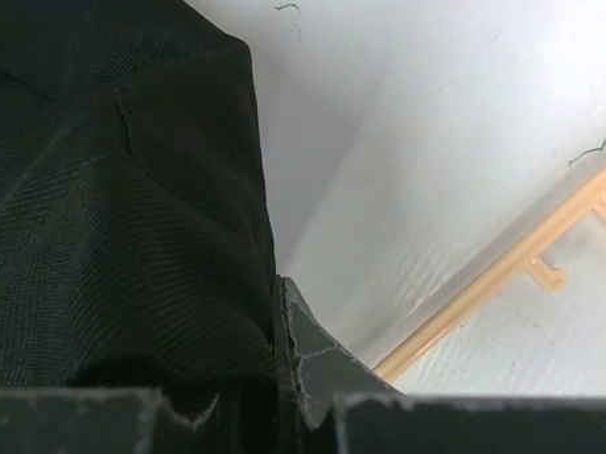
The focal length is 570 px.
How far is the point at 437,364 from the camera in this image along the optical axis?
0.240m

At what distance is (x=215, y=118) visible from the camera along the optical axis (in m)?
0.156

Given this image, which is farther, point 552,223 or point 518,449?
point 552,223

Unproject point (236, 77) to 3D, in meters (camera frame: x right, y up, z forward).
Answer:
(-0.021, 0.046, 0.175)

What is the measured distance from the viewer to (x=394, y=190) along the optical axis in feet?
0.786

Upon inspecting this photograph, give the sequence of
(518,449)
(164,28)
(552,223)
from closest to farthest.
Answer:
(518,449)
(164,28)
(552,223)

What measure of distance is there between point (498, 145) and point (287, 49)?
0.096 metres

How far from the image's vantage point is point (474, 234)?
9.32 inches

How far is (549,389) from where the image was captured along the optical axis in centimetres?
23.6

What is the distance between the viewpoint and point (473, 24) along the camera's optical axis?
234 mm

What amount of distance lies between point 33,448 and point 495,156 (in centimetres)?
22.7

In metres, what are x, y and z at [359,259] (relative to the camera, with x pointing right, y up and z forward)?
(0.023, -0.014, 0.242)

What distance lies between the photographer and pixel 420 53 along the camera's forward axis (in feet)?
0.777

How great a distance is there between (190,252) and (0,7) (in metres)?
0.168

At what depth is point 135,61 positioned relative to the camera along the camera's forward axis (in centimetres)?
19.2

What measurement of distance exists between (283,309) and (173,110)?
58 mm

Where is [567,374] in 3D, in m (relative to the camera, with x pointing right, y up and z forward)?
(0.105, -0.059, 0.235)

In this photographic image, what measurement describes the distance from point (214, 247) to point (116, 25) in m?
0.126

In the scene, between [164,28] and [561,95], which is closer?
[164,28]

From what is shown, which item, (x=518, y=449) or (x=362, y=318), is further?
(x=362, y=318)

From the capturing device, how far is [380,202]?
24.0 centimetres

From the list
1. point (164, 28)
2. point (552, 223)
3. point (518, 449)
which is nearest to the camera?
point (518, 449)
